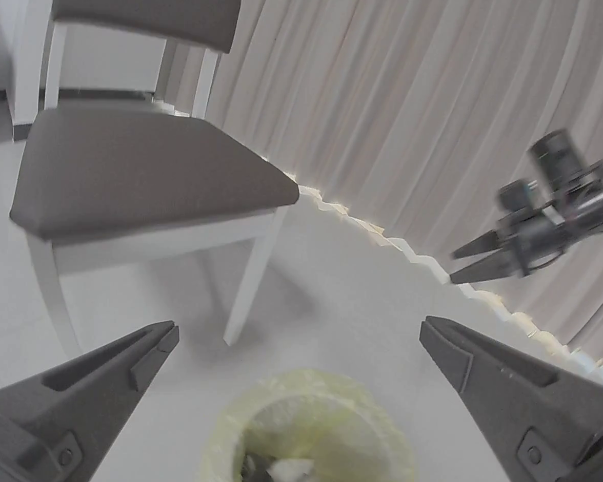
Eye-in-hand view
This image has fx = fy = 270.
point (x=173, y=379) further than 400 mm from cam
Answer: yes
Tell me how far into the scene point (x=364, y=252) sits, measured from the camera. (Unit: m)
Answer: Maybe 1.249 m.
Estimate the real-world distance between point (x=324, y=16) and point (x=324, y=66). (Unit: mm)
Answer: Roughly 288 mm in a straight line.
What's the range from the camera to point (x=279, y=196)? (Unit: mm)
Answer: Approximately 378 mm.
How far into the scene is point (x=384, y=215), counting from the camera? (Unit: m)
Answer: Looks like 1.367 m.
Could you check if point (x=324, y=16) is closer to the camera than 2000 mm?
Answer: yes
